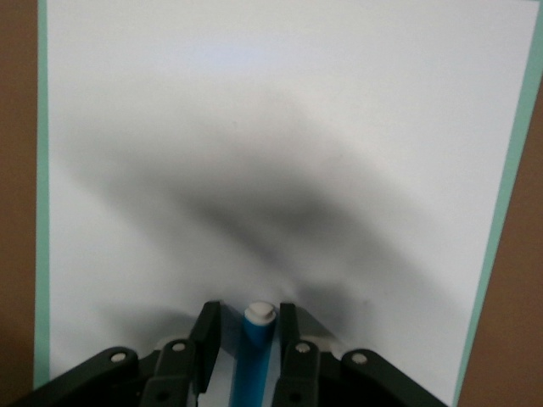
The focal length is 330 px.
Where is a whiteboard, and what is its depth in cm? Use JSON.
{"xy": [280, 128], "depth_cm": 14.9}
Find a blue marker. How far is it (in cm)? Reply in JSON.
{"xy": [255, 353], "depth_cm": 15.3}
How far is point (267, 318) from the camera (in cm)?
15.3
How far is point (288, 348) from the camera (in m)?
0.118
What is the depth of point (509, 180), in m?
0.151
